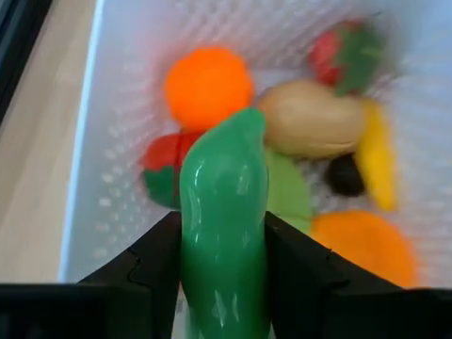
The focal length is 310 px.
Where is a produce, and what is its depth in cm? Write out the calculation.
Location: (314, 119)
Opposite edges: (310, 80), (310, 157)
Size in the image = 157 − 80 = 77 px
Real size ≈ 4.0 cm
Depth = focal length × real size ÷ size in the image = 310 × 4.0 ÷ 77 = 16.1 cm
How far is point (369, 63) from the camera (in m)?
0.144
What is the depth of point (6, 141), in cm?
21.8
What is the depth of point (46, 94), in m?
0.222
